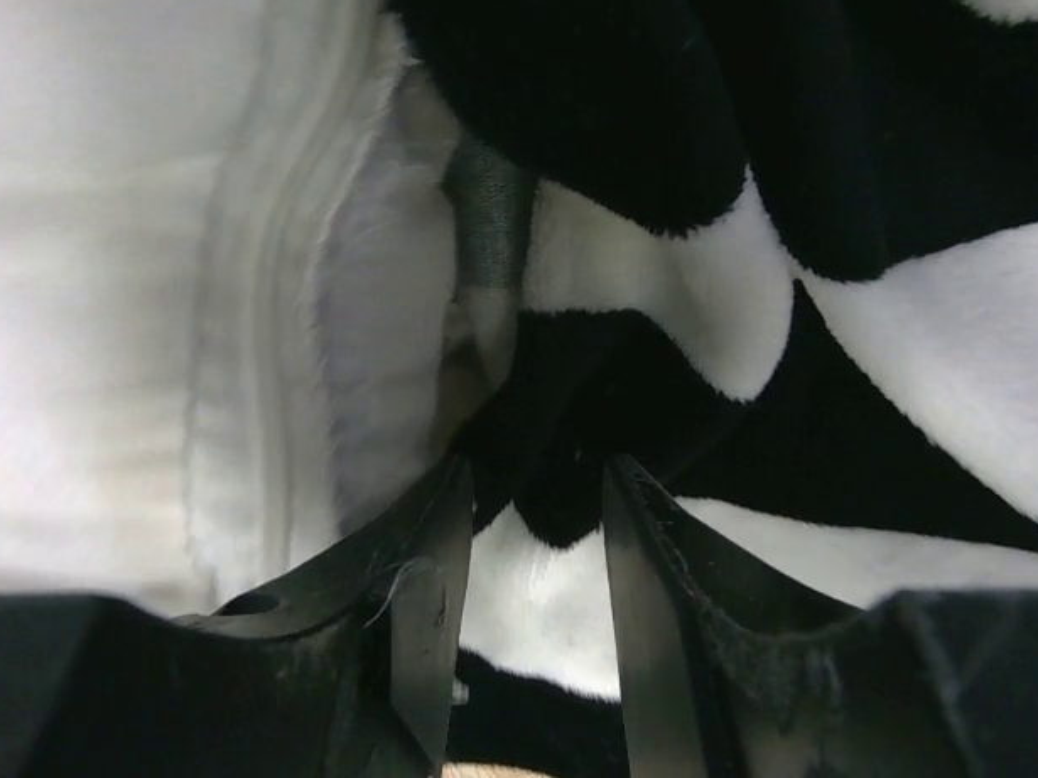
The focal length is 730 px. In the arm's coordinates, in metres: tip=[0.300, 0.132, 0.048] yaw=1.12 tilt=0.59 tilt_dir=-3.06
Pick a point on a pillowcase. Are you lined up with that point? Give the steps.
Pillowcase: pixel (1000, 356)
Going straight down, the gripper lands at: (540, 465)
Offset right in the image ≈ 0.083 m
Offset up in the image ≈ 0.026 m
Image right, in the arm's axes = (cos(yaw), sin(yaw)) = (cos(1.12), sin(1.12)) = (0.436, 0.900)
Image up, in the arm's axes = (-sin(yaw), cos(yaw)) = (-0.900, 0.436)
Move = offset right × image right + offset up × image up = 0.083 × (0.436, 0.900) + 0.026 × (-0.900, 0.436) = (0.013, 0.086) m
Goal = tip + move = (0.300, 0.132) + (0.013, 0.086) = (0.313, 0.218) m
Distance to move = √(0.013² + 0.086²) = 0.087 m
Lined up (within 0.02 m)? 0.087 ≥ 0.02, so no
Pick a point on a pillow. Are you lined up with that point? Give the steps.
Pillow: pixel (21, 272)
Going straight down, the gripper lands at: (540, 465)
Offset right in the image ≈ -0.074 m
Offset up in the image ≈ 0.047 m
Image right, in the arm's axes = (cos(yaw), sin(yaw)) = (cos(1.12), sin(1.12)) = (0.436, 0.900)
Image up, in the arm's axes = (-sin(yaw), cos(yaw)) = (-0.900, 0.436)
Move = offset right × image right + offset up × image up = -0.074 × (0.436, 0.900) + 0.047 × (-0.900, 0.436) = (-0.075, -0.046) m
Goal = tip + move = (0.300, 0.132) + (-0.075, -0.046) = (0.225, 0.086) m
Distance to move = √((-0.075)² + (-0.046)²) = 0.088 m
Lined up (within 0.02 m)? 0.088 ≥ 0.02, so no
